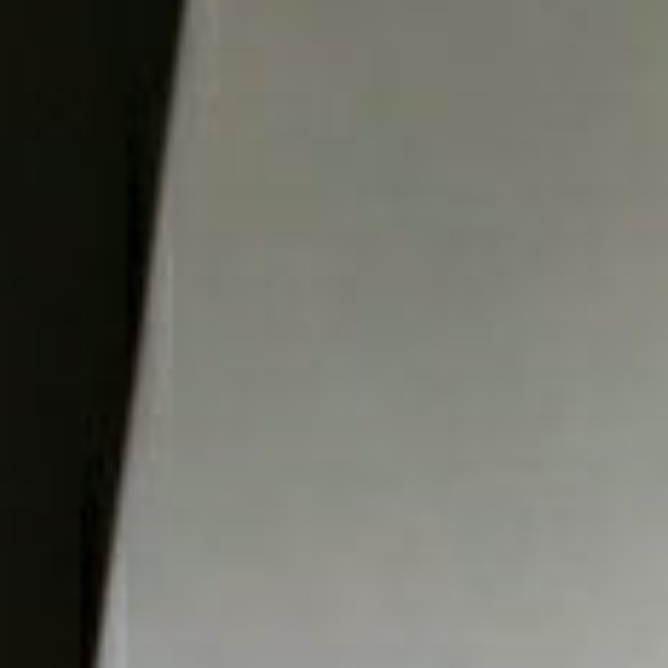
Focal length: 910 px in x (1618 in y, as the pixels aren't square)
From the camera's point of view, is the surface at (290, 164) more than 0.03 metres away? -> yes
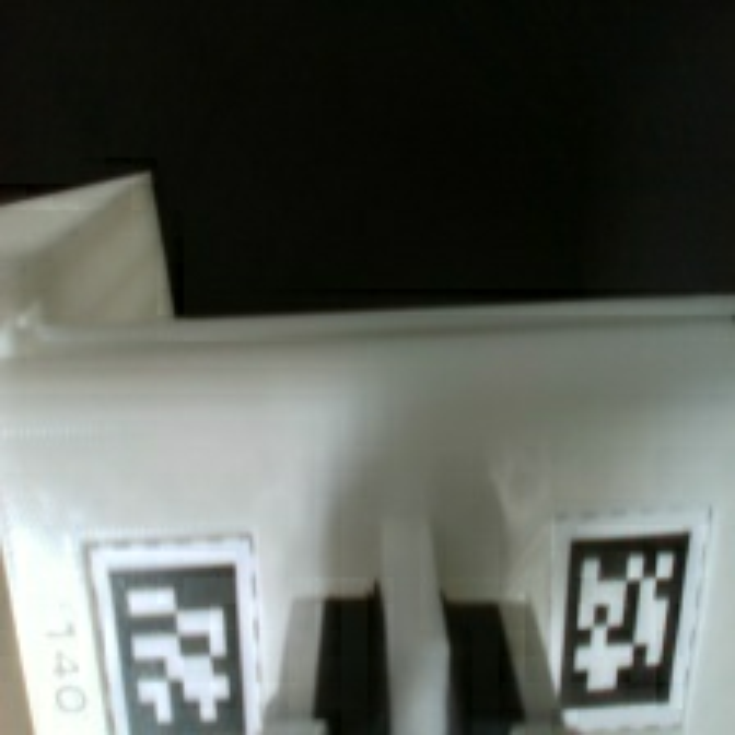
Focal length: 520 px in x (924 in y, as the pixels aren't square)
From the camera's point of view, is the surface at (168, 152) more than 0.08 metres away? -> yes
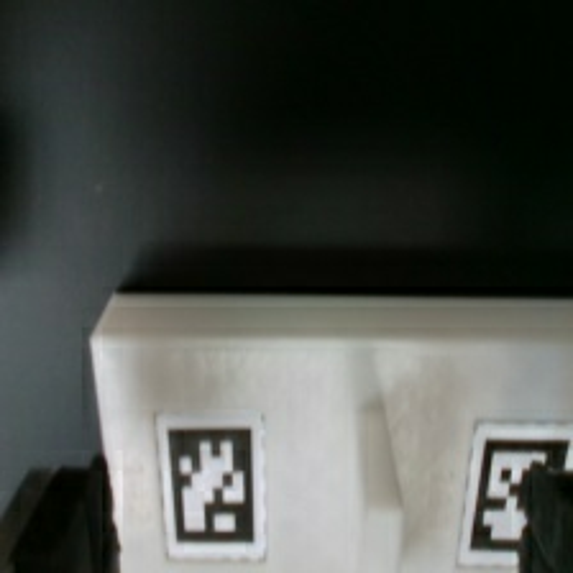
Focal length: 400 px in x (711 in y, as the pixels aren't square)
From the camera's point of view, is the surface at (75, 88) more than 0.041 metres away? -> yes
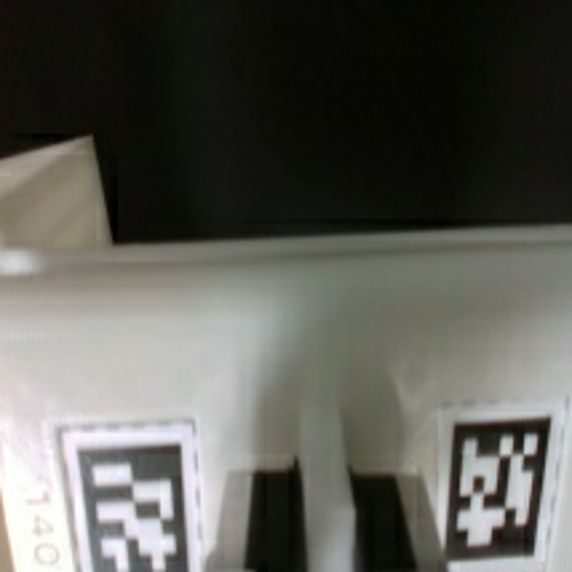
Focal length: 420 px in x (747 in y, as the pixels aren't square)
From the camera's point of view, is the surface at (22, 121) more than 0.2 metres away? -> no
